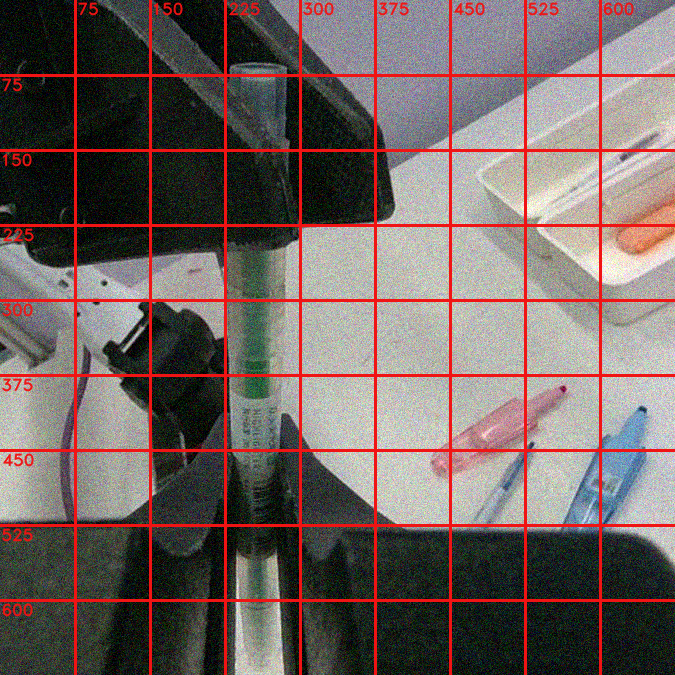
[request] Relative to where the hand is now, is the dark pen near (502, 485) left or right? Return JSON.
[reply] {"estimate": "right"}
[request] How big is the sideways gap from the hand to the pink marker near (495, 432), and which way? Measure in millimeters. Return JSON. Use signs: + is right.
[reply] {"right_mm": 175}
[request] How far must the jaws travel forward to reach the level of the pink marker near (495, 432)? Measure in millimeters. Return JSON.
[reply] {"estimate_mm": 134}
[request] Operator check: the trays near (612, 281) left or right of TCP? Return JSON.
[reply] {"estimate": "right"}
